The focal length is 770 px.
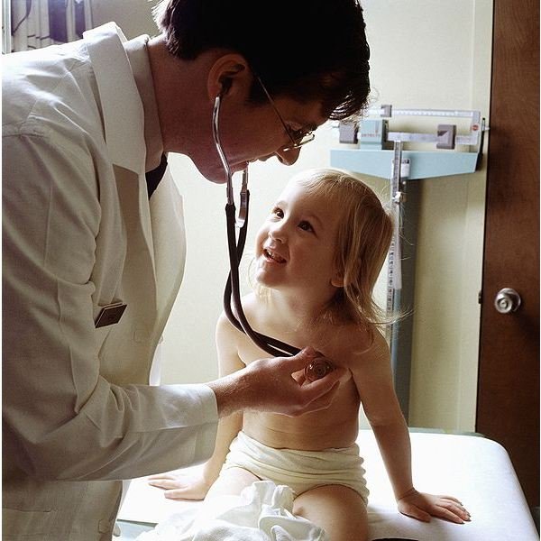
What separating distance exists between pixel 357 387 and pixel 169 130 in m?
0.65

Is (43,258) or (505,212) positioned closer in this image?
(43,258)

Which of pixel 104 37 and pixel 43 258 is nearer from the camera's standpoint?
pixel 43 258

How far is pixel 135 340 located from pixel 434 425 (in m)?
1.68

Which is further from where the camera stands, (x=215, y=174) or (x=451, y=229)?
(x=451, y=229)

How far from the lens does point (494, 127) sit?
2.40 metres

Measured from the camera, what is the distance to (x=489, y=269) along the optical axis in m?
2.46

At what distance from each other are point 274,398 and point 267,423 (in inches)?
16.7

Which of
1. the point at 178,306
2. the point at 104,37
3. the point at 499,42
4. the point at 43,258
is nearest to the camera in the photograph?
the point at 43,258

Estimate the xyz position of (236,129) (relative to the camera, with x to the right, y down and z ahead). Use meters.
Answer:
(-0.05, -0.21, 1.14)

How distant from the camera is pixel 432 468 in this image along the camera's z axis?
1658 millimetres

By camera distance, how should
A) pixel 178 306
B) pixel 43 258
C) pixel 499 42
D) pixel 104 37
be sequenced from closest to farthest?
1. pixel 43 258
2. pixel 104 37
3. pixel 499 42
4. pixel 178 306

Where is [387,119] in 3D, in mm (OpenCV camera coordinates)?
(373, -482, 2461)

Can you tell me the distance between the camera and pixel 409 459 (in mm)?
1483

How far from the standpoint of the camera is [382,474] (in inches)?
64.3

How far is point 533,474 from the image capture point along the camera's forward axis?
251cm

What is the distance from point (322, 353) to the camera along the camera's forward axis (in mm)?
1471

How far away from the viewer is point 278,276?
1.50 m

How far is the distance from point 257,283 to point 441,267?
1.11 m

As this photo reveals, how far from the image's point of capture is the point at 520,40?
92.4 inches

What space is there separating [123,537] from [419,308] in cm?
144

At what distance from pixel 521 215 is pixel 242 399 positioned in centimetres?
157

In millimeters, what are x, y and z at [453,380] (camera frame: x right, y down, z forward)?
(611, 370, 2582)
